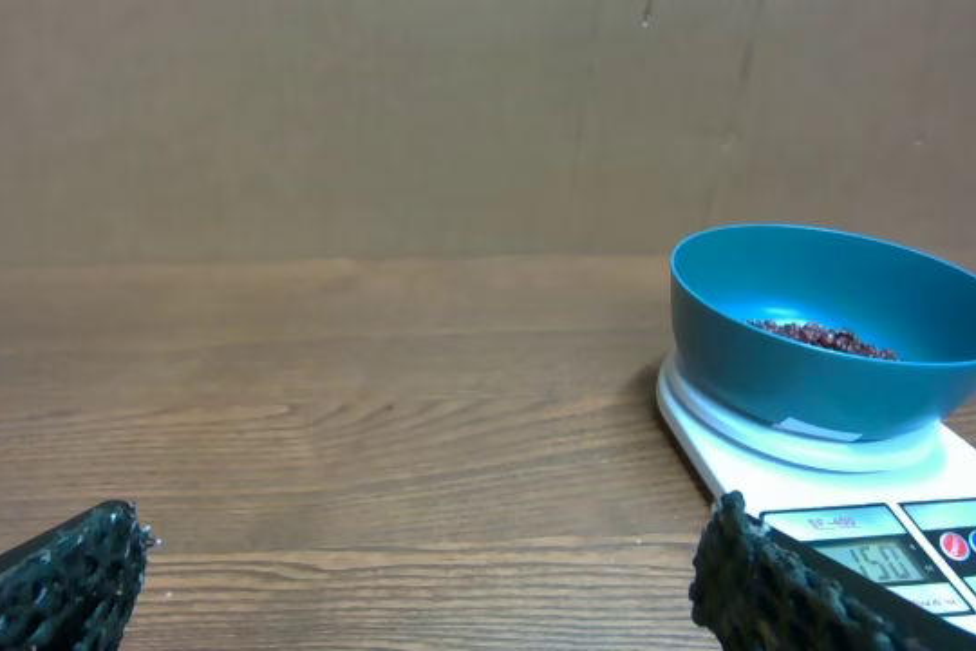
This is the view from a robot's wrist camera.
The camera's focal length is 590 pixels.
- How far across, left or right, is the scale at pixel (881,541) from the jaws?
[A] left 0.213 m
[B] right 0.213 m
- B
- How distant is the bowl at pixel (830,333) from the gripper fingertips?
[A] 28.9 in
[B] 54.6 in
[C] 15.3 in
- C
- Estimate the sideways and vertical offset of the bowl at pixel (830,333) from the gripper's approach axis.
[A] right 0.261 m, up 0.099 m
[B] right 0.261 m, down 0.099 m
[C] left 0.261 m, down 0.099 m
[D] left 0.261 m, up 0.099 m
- B
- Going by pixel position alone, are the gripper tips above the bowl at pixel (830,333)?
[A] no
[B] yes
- A
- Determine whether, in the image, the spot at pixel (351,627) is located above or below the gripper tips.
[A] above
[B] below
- B
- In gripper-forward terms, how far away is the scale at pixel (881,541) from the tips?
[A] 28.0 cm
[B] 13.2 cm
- B
